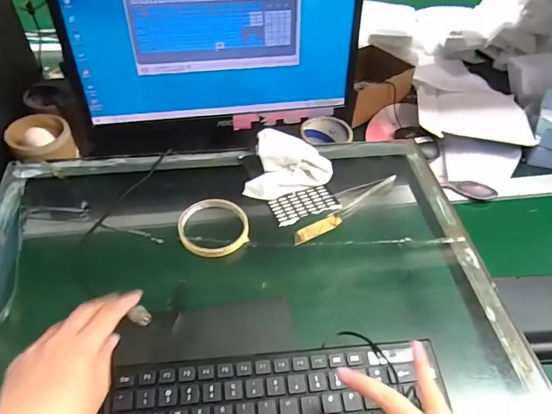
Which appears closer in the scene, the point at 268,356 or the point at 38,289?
the point at 268,356

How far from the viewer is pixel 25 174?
1.901 ft

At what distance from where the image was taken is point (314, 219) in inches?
21.36

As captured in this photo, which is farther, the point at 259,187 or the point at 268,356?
the point at 259,187

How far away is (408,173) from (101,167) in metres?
0.444

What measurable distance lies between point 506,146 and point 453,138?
0.091m

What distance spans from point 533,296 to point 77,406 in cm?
58.0

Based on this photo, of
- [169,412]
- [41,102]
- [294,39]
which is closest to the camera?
[169,412]

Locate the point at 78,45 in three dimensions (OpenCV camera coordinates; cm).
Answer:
(-27.6, -22.6, 59.1)

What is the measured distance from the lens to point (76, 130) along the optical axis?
0.685 m

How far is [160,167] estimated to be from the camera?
59.7 cm

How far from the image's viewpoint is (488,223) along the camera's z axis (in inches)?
28.71

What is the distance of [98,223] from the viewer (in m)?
0.523

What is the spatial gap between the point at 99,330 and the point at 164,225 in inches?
8.00

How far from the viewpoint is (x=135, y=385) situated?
0.375 m

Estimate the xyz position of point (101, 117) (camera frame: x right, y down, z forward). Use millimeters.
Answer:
(-269, -138, 653)

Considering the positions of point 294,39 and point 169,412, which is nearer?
point 169,412

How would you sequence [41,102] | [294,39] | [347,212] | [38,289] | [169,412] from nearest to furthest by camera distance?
[169,412], [38,289], [347,212], [294,39], [41,102]

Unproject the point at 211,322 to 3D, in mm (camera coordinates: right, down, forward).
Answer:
(-81, 146, 536)

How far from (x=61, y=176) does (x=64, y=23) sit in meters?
0.206

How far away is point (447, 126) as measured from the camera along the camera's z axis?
0.772m

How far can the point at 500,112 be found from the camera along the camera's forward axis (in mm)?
812

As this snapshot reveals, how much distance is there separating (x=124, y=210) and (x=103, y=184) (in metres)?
0.062
